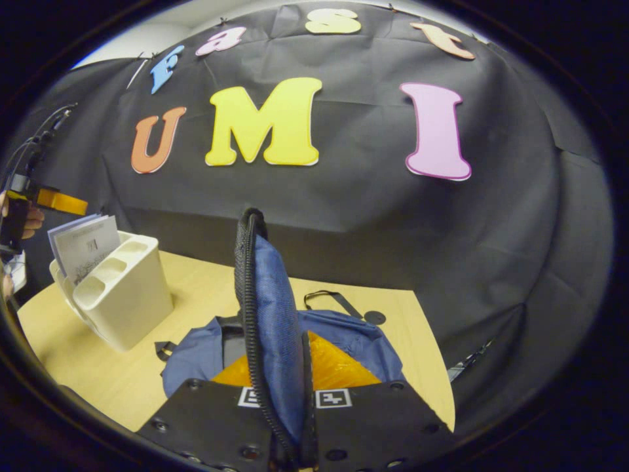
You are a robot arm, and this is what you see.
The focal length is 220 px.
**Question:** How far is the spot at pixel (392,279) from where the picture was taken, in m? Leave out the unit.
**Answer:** 0.600

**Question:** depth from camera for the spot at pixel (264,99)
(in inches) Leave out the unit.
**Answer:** 20.3

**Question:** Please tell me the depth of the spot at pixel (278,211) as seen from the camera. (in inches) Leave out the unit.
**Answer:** 23.4

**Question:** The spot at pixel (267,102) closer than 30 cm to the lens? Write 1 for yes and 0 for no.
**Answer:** 0

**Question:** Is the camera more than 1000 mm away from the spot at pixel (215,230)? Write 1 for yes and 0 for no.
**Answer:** 0

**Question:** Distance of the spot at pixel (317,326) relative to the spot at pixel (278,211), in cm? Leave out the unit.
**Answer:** 36.6

